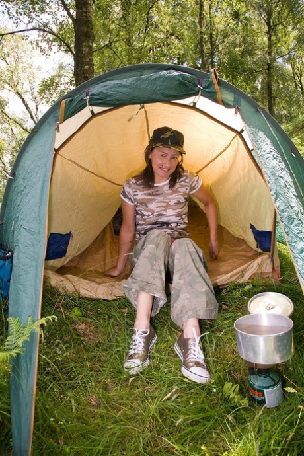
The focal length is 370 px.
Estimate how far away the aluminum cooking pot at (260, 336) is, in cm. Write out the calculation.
Endpoints: (236, 338), (293, 339)
Real size ~ 22.5 cm
Apparent size = sqrt((293 - 236)**2 + (339 - 338)**2) = 57 px
Depth = focal length * real size / apparent size = 370 * 22.5 / 57 = 146.1 cm
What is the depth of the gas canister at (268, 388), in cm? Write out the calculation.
Endpoints: (267, 368), (267, 408)
Real size ~ 16.5 cm
Apparent size = 408 - 368 = 40 px
Depth = focal length * real size / apparent size = 370 * 16.5 / 40 = 152.6 cm
